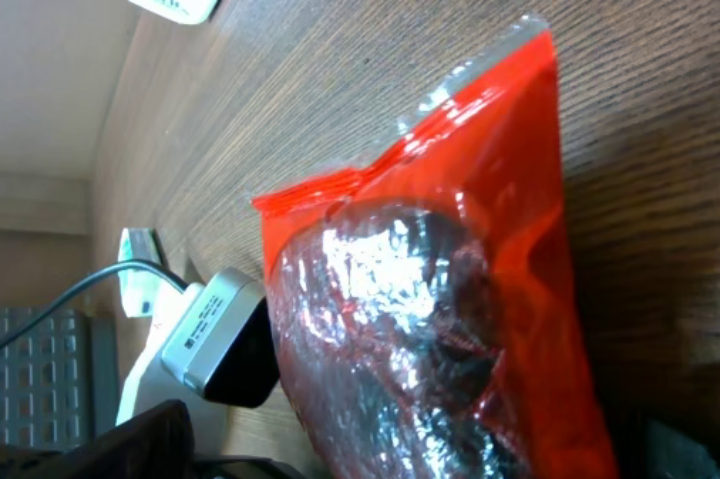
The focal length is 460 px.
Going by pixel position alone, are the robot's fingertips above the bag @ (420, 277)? No.
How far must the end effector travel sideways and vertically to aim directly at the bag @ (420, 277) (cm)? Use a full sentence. The in-plane displacement between the gripper axis and the bag amounts to 0.2cm right and 3.3cm up.
